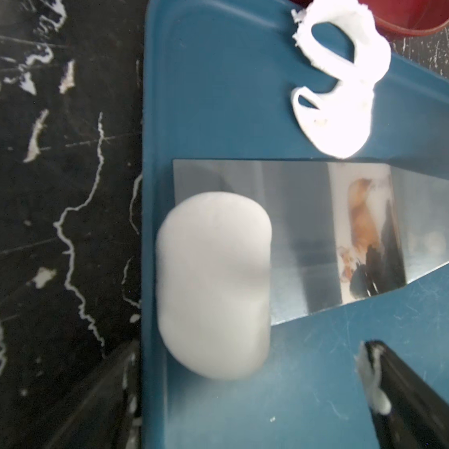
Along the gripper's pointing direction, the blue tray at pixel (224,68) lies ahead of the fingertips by 8.2 cm.
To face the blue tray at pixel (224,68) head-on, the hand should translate 1.5 cm left and 8.4 cm up.
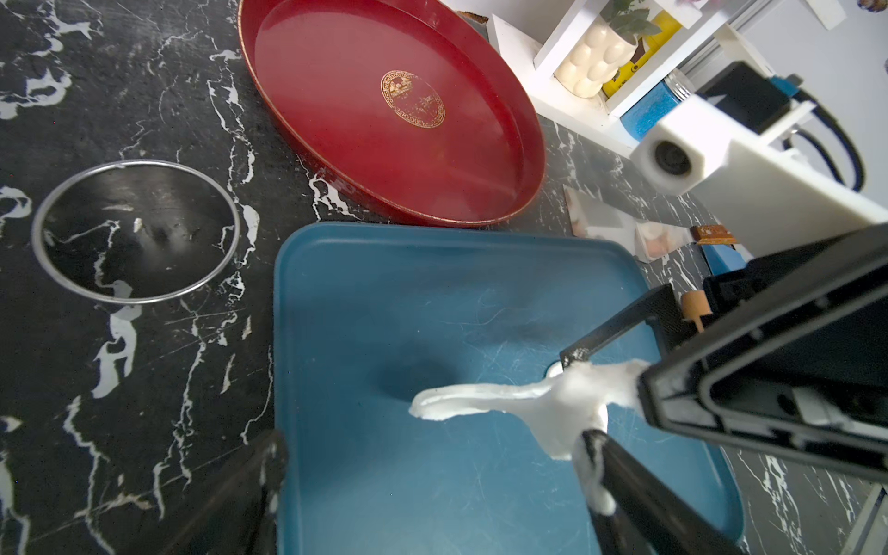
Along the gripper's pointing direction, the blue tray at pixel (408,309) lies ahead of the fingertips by 12.2 cm.
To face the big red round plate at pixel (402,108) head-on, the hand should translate 3.1 cm left and 8.3 cm up.
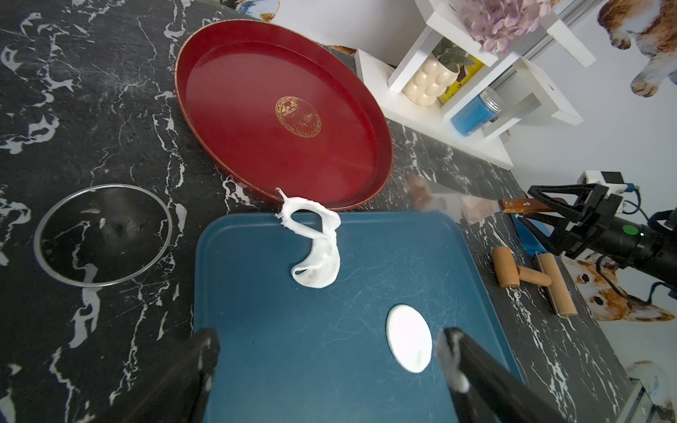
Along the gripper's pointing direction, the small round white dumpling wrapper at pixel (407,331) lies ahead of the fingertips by 12.0 cm.
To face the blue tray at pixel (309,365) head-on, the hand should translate 2.0 cm left and 12.8 cm down.
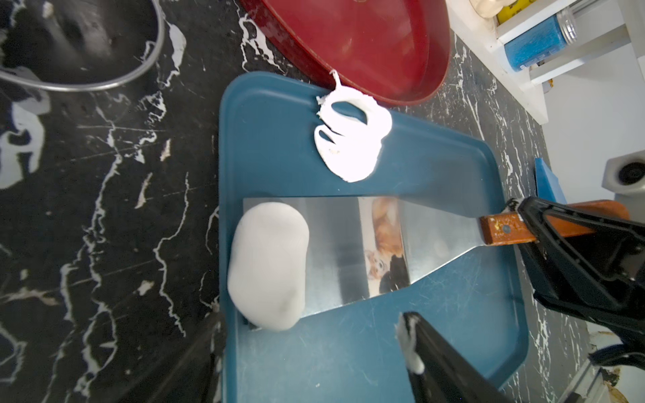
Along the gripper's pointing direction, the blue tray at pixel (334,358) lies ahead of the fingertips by 2.9 cm.
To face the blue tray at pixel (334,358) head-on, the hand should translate 1.3 cm right and 7.6 cm down.
